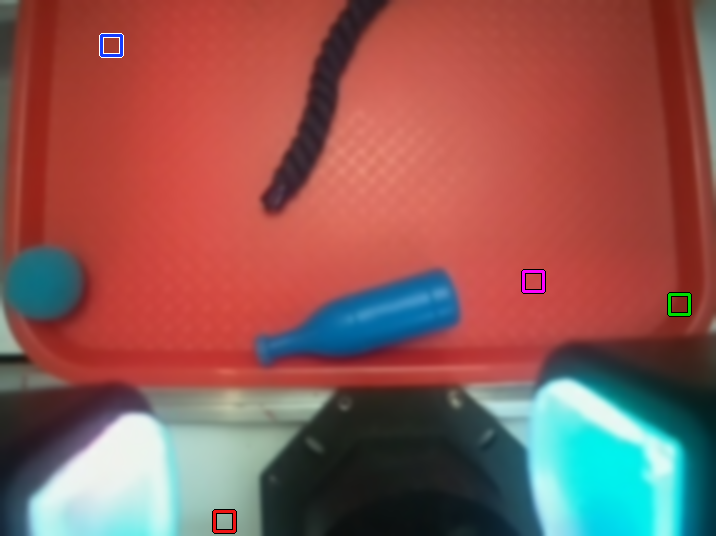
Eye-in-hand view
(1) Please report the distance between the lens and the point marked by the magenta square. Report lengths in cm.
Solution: approx. 29.5 cm
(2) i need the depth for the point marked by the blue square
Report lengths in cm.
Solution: approx. 29.6 cm
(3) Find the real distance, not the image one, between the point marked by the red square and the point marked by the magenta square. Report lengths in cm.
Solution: approx. 22.4 cm
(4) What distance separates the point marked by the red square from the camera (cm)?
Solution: approx. 28.8 cm
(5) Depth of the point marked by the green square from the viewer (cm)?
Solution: approx. 29.3 cm
